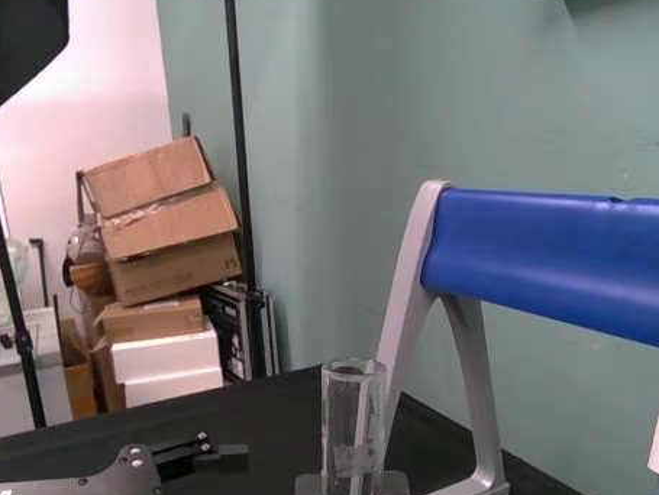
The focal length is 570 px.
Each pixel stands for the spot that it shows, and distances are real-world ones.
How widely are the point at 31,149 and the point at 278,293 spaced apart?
4.598 ft

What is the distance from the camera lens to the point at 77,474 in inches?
21.55

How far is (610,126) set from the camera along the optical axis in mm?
728

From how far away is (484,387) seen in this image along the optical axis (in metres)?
0.454

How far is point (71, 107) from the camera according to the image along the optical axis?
2.450m

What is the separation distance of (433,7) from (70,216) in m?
2.019

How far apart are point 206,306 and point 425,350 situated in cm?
99.2

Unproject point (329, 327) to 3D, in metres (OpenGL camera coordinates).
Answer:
(-0.001, -0.210, -1.471)

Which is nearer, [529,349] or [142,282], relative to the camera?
[529,349]

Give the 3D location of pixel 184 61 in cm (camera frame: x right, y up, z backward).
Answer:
(-57.4, 73.4, -229.8)

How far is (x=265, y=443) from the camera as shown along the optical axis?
60.2cm

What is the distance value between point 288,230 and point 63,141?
139.0 centimetres

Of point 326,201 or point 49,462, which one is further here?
point 326,201

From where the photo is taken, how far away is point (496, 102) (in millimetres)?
890

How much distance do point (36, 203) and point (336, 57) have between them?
173.3 centimetres

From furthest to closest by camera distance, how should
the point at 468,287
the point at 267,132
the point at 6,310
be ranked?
the point at 267,132 > the point at 6,310 > the point at 468,287

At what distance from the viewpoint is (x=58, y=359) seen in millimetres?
1148

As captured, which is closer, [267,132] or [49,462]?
[49,462]

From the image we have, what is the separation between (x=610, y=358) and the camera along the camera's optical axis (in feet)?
2.460

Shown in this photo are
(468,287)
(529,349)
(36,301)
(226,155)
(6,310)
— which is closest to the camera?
(468,287)

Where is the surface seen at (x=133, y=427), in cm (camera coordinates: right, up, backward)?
(-22.7, -21.0, -64.3)

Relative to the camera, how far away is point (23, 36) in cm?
107.0

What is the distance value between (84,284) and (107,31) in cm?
115.2
